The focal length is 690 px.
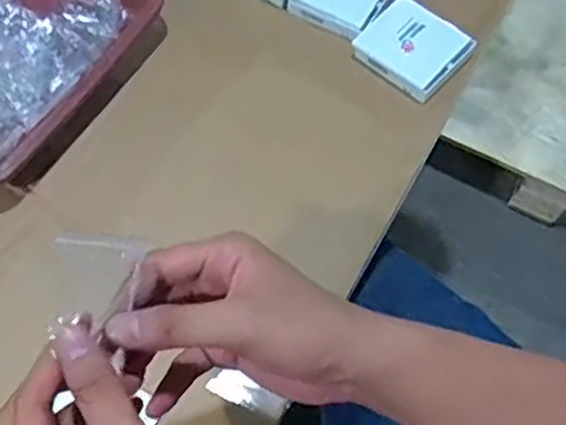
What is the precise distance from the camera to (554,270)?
1.59 metres

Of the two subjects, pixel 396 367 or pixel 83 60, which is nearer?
pixel 396 367

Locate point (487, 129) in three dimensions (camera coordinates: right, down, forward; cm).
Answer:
(41.7, -16.8, 143.9)

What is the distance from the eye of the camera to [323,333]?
1.147 feet

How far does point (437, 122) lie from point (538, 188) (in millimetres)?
852

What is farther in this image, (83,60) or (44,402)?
(83,60)

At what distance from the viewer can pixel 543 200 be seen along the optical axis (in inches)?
57.14

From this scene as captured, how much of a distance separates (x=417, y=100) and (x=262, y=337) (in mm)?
405

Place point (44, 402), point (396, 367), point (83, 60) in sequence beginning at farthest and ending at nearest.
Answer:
point (83, 60)
point (396, 367)
point (44, 402)

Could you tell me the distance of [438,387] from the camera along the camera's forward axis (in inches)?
14.37

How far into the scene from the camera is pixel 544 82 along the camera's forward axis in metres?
1.50

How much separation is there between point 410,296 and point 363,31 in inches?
10.25

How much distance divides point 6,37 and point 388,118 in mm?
364

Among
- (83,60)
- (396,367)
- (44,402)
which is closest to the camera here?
(44,402)

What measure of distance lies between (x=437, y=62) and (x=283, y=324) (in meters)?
0.42

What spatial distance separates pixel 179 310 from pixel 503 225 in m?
1.33

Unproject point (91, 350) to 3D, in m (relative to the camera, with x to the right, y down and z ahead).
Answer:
(-0.089, 0.064, 0.315)

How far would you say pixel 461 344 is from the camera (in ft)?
1.22

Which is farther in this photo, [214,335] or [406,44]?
[406,44]

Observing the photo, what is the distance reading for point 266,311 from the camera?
1.116ft

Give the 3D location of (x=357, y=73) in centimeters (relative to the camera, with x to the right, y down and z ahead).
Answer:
(7.3, -13.5, 69.0)

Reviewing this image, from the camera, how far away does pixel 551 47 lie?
61.42 inches

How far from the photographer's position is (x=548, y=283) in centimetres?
162.5
